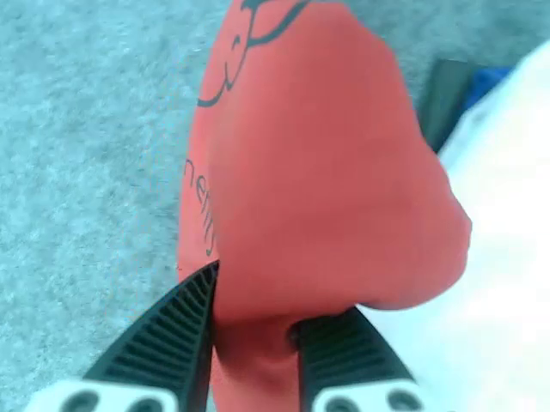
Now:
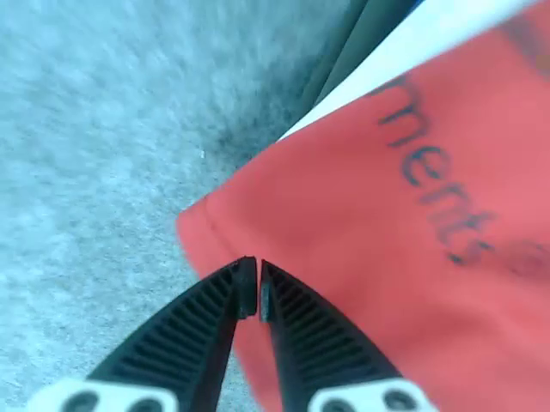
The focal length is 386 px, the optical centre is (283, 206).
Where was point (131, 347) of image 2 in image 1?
on the gripper
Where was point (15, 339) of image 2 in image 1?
out of view
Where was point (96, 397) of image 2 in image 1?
on the gripper
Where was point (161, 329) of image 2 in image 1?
on the gripper
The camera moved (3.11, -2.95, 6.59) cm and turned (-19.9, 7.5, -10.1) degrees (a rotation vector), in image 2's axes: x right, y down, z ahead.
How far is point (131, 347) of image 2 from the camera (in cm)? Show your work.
Match in image 1: it moves with the camera, so can't triangulate
Estimated depth ~ 8.8 cm
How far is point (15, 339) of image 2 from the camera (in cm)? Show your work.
Match in image 1: out of view, so can't triangulate
Estimated depth ~ 21.3 cm
